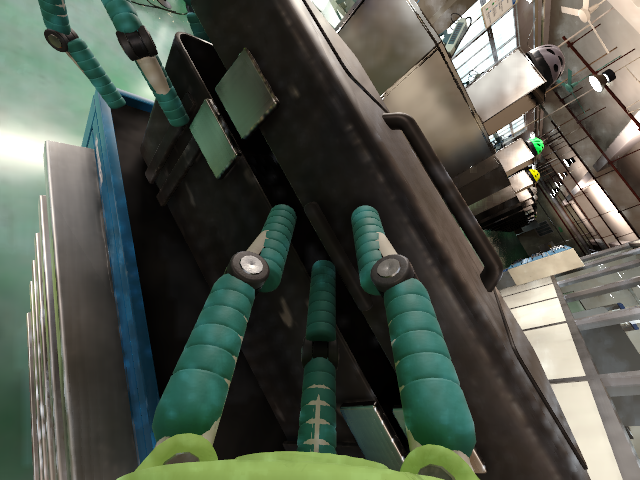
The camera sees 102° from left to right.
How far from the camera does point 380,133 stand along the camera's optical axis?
161mm

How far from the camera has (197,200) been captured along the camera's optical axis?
21.8cm

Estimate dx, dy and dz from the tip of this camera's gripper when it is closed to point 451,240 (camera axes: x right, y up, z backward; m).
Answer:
(0.090, 0.004, -0.050)

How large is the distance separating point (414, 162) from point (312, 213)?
14.6cm

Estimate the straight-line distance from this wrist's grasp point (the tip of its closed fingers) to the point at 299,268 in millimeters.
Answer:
44

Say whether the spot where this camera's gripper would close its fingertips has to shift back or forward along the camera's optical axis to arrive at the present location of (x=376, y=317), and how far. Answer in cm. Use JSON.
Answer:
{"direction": "forward", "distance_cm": 1.8}

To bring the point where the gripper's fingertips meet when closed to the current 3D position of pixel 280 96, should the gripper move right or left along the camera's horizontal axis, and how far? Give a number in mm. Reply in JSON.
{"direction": "left", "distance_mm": 25}

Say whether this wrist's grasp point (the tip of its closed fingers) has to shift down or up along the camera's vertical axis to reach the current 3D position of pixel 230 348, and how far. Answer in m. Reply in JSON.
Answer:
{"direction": "down", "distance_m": 0.024}

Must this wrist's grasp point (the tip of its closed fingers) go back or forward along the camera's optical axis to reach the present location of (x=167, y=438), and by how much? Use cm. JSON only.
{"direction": "back", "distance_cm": 7.9}

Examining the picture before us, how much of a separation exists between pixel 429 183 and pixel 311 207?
0.546 feet

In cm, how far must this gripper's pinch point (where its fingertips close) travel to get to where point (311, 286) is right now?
2.3

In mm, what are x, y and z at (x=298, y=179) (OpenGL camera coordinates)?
(-13, 36, -155)

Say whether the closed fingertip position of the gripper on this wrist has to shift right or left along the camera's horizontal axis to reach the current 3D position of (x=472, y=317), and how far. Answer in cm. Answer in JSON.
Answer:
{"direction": "right", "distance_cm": 7.5}

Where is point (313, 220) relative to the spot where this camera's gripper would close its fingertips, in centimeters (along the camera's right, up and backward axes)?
(-0.5, 1.6, -1.9)

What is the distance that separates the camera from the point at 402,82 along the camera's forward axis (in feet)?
3.492

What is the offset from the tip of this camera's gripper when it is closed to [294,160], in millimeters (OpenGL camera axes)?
(-17, 52, -25)

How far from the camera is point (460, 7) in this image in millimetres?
5779

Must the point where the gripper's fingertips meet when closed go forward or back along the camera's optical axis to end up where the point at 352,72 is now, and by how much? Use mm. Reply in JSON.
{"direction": "forward", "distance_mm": 54}

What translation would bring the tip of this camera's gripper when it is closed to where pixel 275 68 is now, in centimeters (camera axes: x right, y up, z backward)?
(-2.7, 10.4, -2.0)

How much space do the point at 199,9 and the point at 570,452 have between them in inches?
13.40
